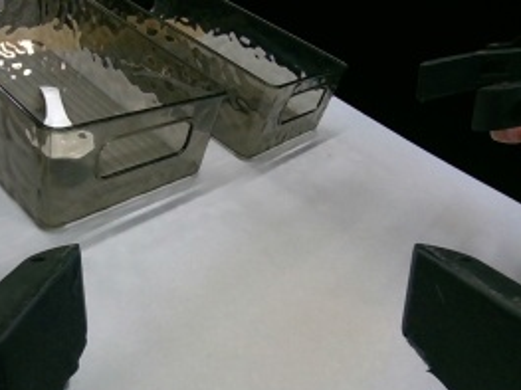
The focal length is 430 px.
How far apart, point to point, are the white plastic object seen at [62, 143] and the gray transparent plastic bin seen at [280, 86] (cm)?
20.3
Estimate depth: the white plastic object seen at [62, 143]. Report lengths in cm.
23.4
